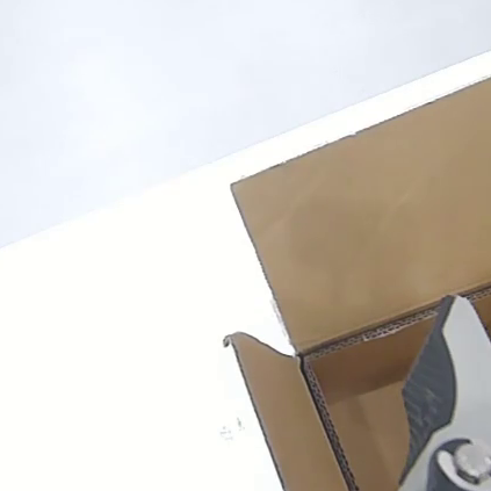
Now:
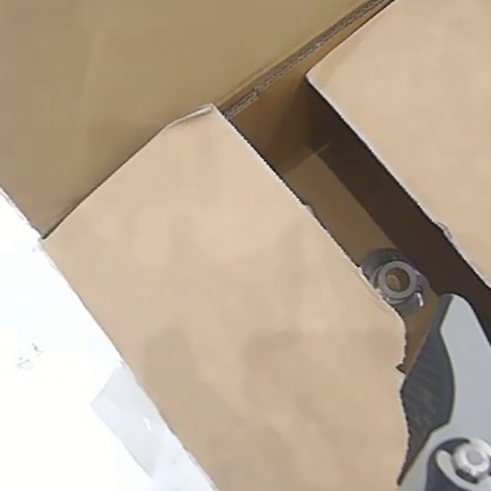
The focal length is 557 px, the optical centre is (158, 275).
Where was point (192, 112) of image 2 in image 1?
[453, 288]
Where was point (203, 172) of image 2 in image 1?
hidden
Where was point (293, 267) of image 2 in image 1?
out of view
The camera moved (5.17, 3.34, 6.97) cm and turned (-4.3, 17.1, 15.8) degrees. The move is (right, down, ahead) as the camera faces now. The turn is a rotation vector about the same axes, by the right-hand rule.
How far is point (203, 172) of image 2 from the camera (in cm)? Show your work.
In image 1: hidden, so can't triangulate
Depth ≈ 30.5 cm
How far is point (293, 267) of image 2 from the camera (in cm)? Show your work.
In image 1: out of view, so can't triangulate
Depth ≈ 28.7 cm
